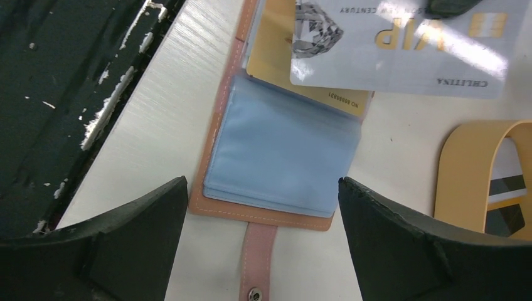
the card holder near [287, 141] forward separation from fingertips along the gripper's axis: 3 centimetres
